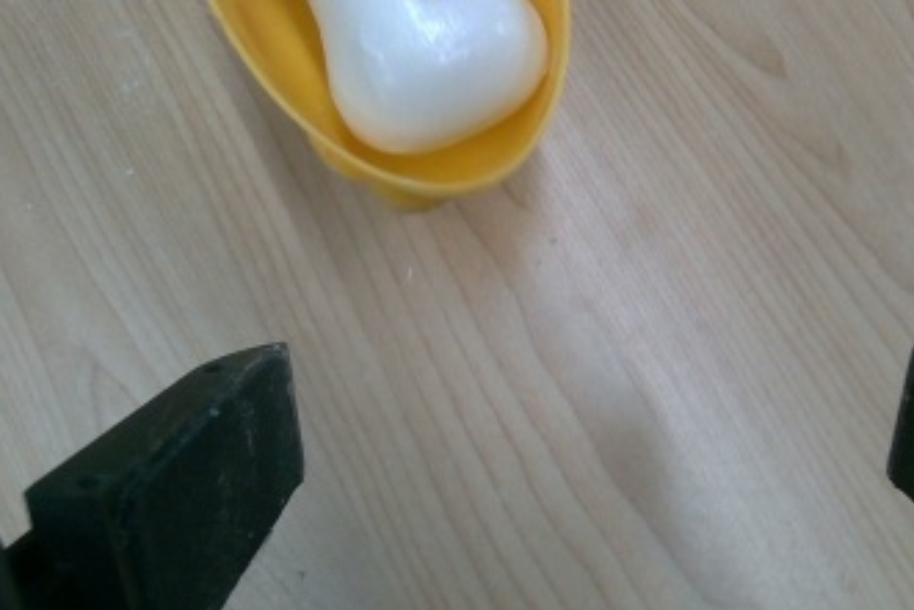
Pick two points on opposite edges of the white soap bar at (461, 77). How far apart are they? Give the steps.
Actual span ≈ 4.6 cm
Opposite edges: (329, 77), (539, 77)
Span in the image = 539 − 329 = 210 px
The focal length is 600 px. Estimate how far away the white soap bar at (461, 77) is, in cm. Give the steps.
Distance = focal length × actual span ÷ span in the image = 600 × 4.6 ÷ 210 = 13.1 cm
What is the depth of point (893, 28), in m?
0.194
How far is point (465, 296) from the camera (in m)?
0.176
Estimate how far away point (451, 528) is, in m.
0.166
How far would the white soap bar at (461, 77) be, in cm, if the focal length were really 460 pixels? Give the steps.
Distance = focal length × actual span ÷ span in the image = 460 × 4.6 ÷ 210 = 10.1 cm
